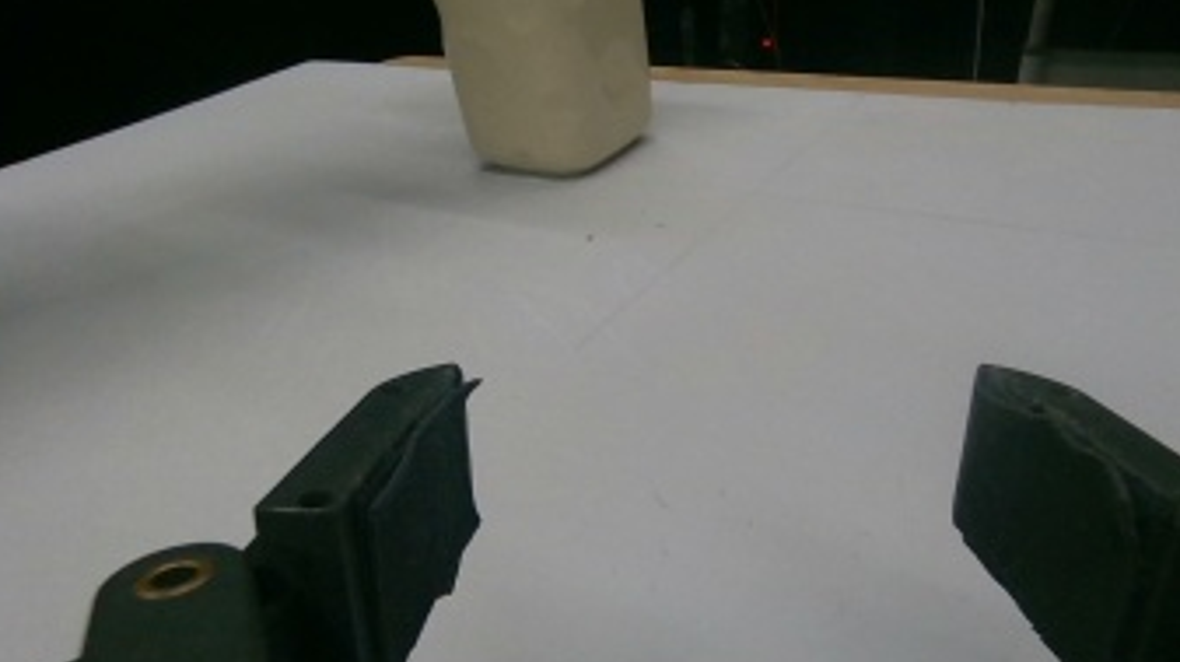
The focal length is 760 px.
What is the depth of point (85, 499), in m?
0.22
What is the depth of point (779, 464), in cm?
20.1
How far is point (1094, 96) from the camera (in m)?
0.41
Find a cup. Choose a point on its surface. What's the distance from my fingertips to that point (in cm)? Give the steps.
Where the fingertips would meet: pixel (713, 440), depth: about 11.2 cm
Cup: pixel (547, 64), depth: about 33.9 cm
Ahead = object depth - fingertip depth = 33.9 - 11.2 = 22.7 cm
Right of the fingertips: about -5.6 cm
Down from the fingertips: about -15.4 cm
Total distance = sqrt(ahead^2 + right^2 + down^2) = sqrt(22.7^2 + (-5.6)^2 + (-15.4)^2) = 28.0 cm
